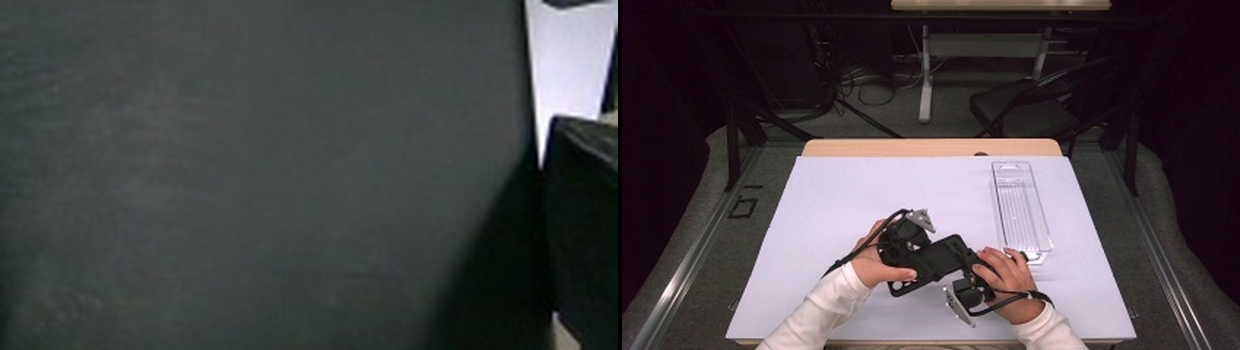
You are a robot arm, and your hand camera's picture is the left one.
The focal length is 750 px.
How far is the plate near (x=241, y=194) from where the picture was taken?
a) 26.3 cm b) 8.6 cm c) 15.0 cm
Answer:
b)
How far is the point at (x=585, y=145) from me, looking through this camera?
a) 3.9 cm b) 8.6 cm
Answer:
b)
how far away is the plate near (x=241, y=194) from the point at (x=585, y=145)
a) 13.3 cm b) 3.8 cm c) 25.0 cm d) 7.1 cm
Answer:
b)
